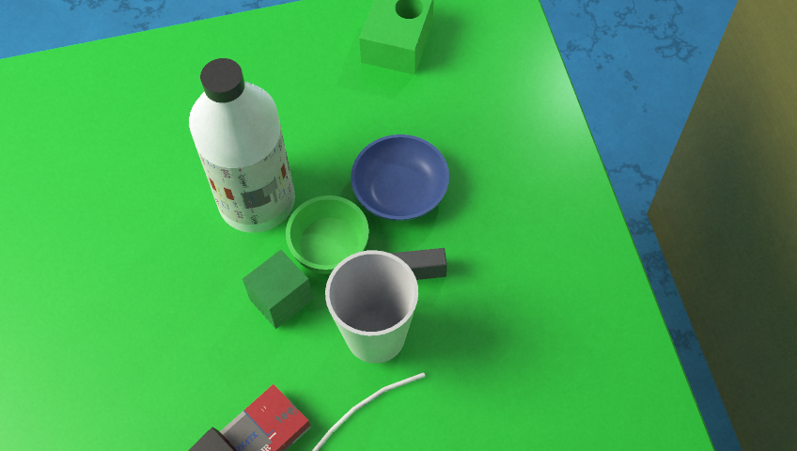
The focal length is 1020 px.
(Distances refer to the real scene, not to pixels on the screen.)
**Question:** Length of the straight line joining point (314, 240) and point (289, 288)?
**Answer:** 7 cm

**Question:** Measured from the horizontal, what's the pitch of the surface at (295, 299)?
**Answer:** 90 degrees

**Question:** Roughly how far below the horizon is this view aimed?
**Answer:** 62 degrees

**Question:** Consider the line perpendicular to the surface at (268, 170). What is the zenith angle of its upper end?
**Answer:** 90 degrees

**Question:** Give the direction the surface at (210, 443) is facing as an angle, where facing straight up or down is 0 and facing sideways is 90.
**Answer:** 9 degrees

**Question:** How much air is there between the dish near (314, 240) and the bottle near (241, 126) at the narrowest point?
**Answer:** 1 cm

